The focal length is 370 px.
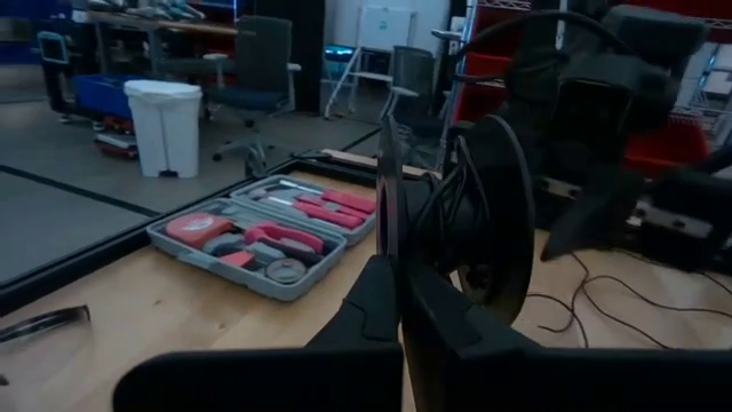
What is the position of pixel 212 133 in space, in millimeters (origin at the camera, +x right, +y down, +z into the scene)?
(-1458, -708, 3452)

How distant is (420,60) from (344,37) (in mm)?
1409

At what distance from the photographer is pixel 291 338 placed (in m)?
0.329

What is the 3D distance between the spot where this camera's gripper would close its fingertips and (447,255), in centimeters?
2.1

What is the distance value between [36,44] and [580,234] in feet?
13.738

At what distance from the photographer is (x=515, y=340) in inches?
2.39

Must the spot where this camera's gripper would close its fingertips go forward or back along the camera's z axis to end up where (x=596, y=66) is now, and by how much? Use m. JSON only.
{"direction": "forward", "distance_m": 0.130}

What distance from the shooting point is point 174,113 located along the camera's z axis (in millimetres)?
2312

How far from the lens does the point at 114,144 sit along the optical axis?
2.766 meters

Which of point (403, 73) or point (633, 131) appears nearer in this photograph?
point (633, 131)

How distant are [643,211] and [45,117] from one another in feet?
15.183

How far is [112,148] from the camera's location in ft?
9.135

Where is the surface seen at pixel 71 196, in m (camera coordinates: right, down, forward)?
(-1.722, -0.075, 2.130)

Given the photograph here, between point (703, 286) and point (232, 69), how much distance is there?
3.290m

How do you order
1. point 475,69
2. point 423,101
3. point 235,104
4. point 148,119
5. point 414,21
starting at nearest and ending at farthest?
point 475,69, point 148,119, point 235,104, point 423,101, point 414,21

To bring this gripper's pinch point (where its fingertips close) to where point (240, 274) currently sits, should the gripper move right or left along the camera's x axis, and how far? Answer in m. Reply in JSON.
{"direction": "left", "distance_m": 0.137}

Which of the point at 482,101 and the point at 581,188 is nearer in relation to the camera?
the point at 581,188

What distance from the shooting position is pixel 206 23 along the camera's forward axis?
3240mm

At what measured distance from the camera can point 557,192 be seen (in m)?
0.257

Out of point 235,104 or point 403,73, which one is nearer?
point 235,104

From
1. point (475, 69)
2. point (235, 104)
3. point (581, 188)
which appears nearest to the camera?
point (581, 188)

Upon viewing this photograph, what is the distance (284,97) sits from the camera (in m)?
2.980

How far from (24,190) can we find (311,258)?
2.591 m

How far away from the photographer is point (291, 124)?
12.643 ft

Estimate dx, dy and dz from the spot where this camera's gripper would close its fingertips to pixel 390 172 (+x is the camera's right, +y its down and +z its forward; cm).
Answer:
(-0.3, -3.1, 0.7)

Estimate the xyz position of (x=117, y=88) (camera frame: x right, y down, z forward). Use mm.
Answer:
(-1788, -858, 2616)

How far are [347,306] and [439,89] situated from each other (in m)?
3.321
